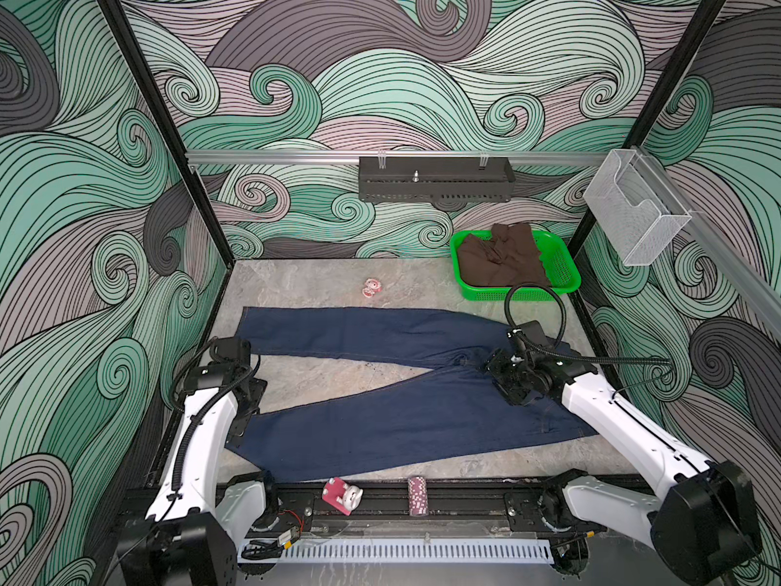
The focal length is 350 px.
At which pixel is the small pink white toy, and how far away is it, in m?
(372, 285), 1.131 m
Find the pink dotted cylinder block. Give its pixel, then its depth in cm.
(418, 490), 74.7 cm
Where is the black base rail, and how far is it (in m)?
(299, 504), 0.750 m
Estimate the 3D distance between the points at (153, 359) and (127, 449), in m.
0.206
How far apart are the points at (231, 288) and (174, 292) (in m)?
0.208
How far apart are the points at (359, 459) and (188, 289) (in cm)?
68.3
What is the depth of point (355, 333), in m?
1.046
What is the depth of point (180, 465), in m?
0.431
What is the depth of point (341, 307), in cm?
111.6
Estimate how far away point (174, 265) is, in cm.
96.8
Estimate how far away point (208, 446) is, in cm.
45.8
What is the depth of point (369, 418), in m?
0.898
